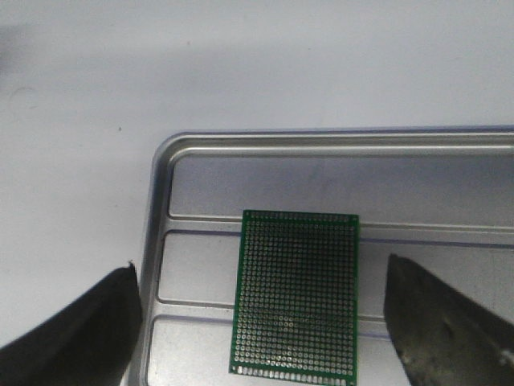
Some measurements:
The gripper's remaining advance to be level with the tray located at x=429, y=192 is 9 cm.
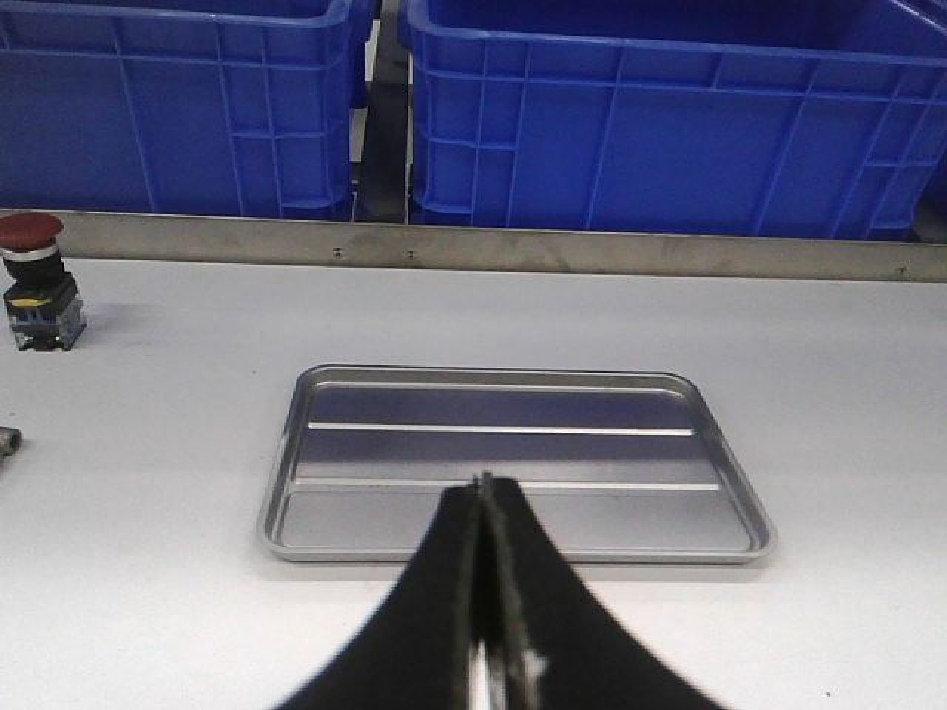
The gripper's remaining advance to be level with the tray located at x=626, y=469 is 24 cm.
